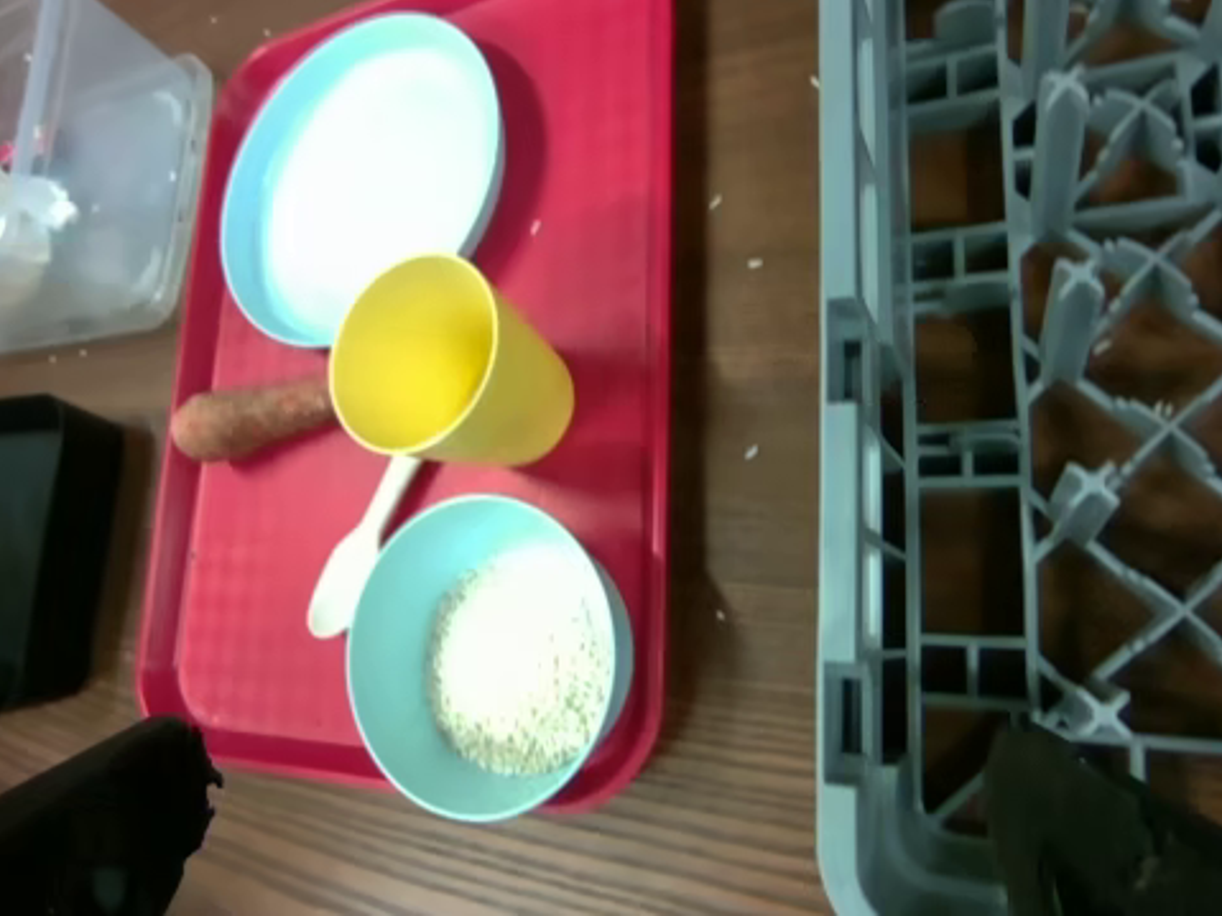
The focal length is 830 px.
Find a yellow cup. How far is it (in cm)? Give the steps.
Pixel: (450, 378)
Opposite edges: (361, 297), (520, 463)
Size in pixels = √((520 − 361)² + (463 − 297)²) = 230 px
True size ≈ 9.1 cm
Depth = focal length × true size ÷ size in pixels = 830 × 9.1 ÷ 230 = 32.8 cm
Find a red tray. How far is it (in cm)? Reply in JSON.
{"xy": [233, 672], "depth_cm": 42.4}
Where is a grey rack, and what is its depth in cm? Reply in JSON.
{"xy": [909, 88], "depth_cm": 31.3}
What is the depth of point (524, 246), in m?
0.394
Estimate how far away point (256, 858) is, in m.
0.397
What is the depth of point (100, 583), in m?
0.487
